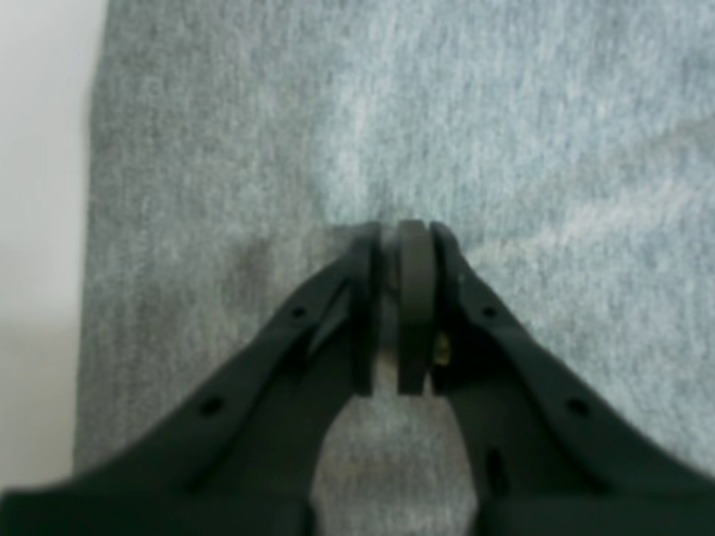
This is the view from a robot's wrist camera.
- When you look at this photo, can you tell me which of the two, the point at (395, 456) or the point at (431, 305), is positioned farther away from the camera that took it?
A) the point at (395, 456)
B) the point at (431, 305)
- A
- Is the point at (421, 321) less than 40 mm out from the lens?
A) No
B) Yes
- A
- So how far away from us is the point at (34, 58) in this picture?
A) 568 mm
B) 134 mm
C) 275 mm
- B
